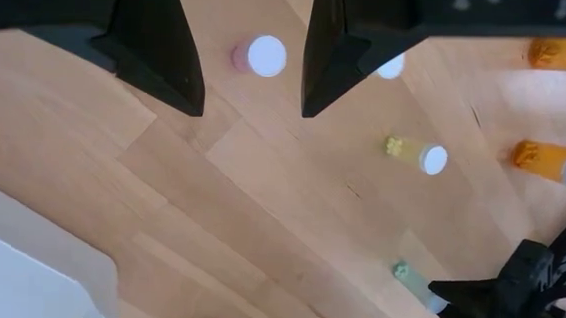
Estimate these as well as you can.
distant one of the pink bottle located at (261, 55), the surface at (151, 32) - The pink bottle located at (261, 55)
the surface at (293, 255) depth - 33.5 centimeters
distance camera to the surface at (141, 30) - 6.9 centimeters
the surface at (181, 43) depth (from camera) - 8.8 centimeters
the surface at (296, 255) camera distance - 33.6 centimeters
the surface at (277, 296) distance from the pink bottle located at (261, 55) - 25.1 centimeters
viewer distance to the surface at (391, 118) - 33.0 centimeters
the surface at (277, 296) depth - 34.3 centimeters
